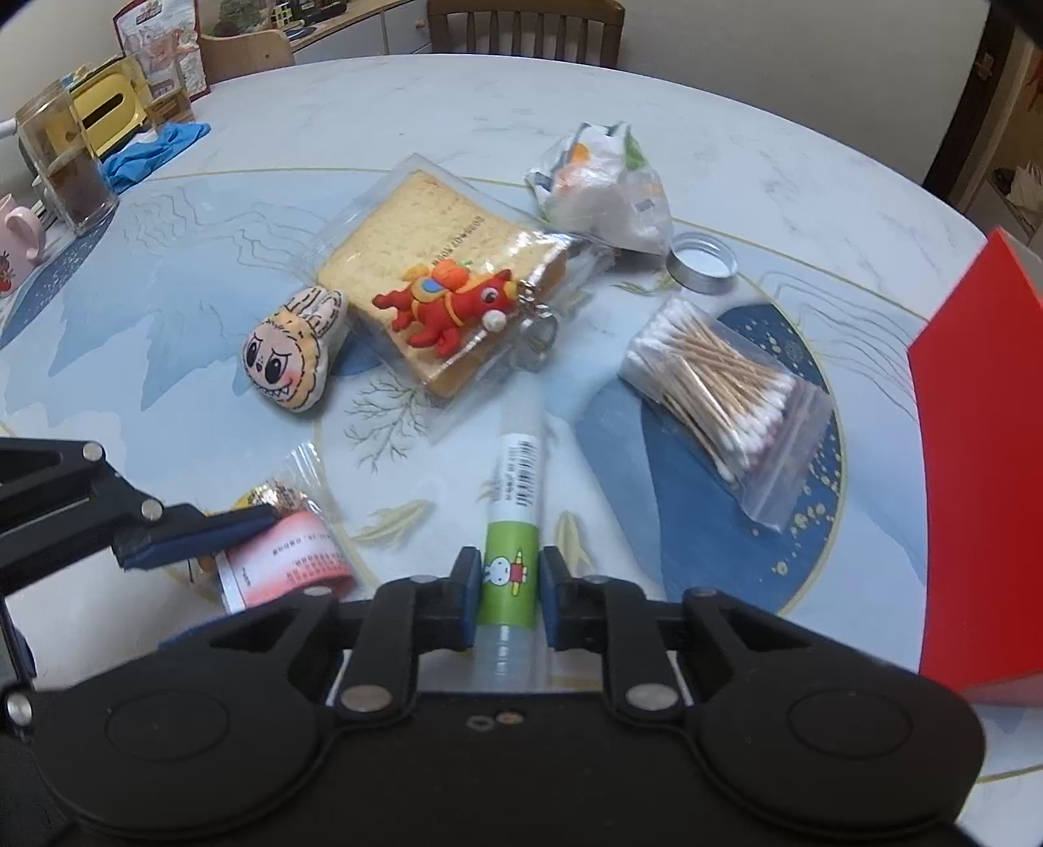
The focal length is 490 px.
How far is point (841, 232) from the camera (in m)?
0.28
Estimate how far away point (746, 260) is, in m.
0.25
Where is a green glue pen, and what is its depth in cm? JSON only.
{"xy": [505, 642], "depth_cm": 12.2}
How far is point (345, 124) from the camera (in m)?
0.35
